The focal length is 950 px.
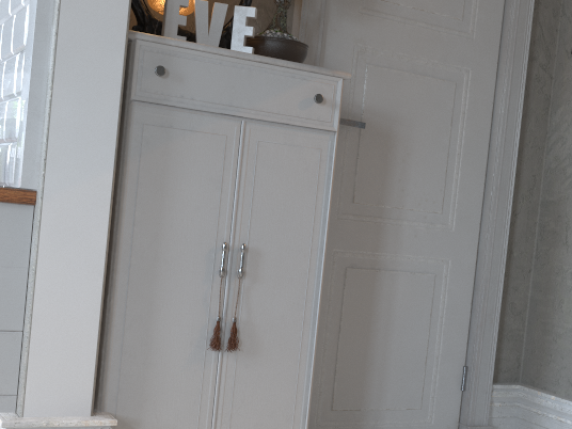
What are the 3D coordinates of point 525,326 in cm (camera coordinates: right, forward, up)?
(94, 365, -44)

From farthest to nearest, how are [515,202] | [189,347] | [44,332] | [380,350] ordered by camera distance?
[515,202] > [380,350] > [189,347] > [44,332]

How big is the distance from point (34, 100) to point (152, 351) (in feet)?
2.36

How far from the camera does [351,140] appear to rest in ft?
10.7

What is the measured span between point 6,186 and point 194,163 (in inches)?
19.9

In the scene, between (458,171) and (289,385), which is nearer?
(289,385)

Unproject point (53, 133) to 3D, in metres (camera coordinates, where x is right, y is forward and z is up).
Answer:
(-0.57, 2.40, 0.20)

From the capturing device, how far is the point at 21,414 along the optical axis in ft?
7.87

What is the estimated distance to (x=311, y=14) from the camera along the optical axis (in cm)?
313

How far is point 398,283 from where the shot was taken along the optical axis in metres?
3.37

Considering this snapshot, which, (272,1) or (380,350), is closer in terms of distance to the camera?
(272,1)

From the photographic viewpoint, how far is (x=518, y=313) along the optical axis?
143 inches

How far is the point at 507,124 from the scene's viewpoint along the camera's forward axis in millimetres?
3497

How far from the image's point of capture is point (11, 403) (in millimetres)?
2439

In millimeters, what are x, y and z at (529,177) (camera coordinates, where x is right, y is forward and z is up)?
(948, 3623, 144)

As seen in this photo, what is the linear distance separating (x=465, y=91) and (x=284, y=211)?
3.55ft

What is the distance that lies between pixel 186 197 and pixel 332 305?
86 cm

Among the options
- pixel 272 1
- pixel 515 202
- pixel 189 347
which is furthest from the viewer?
pixel 515 202

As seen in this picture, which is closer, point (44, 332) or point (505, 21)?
point (44, 332)

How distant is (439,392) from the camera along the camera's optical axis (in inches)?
137

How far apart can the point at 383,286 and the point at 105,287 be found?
44.6 inches

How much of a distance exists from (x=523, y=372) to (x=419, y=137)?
3.42 ft

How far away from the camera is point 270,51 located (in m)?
2.81
